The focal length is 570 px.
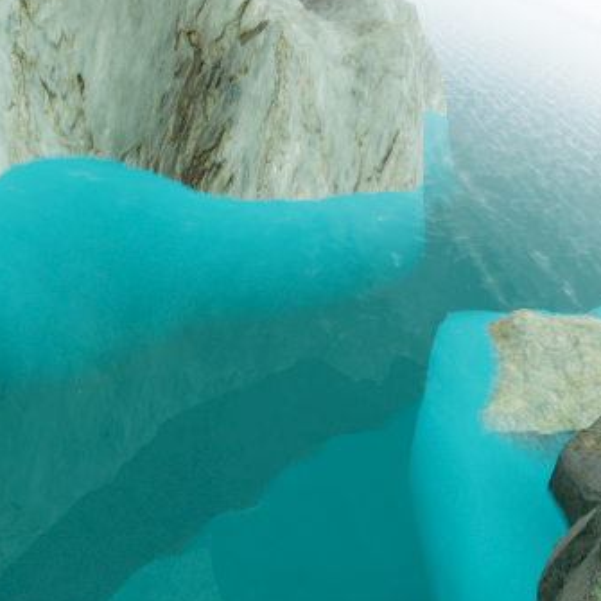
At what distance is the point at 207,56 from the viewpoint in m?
19.1

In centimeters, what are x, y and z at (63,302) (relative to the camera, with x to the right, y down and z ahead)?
(-697, -17, 1884)

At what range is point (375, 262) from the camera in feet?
87.1

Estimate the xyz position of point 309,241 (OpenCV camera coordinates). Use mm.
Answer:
(449, -2525, 23517)

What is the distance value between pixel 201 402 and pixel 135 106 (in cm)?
1089

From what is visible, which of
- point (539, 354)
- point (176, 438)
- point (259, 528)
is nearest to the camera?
point (259, 528)

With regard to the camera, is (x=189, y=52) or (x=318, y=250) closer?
(x=189, y=52)

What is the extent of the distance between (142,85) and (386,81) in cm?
986

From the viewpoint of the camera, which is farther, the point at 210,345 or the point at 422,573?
the point at 210,345

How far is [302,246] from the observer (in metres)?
23.3

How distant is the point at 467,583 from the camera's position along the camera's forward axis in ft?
44.7

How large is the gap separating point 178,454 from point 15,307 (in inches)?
311

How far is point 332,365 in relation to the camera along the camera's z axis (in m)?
25.4

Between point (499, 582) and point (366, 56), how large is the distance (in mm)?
18942

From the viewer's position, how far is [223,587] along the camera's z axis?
15.1 m

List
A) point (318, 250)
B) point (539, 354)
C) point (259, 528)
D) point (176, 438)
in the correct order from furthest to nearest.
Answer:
point (318, 250) → point (176, 438) → point (539, 354) → point (259, 528)

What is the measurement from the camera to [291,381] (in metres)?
24.3

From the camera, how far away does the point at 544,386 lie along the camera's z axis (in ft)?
57.7

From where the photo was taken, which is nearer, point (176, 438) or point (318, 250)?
point (176, 438)

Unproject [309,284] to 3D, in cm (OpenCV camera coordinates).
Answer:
(48, -82, 2419)

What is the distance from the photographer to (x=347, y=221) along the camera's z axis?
24.6 metres

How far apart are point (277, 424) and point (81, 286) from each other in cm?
895

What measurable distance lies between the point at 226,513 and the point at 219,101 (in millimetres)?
12662
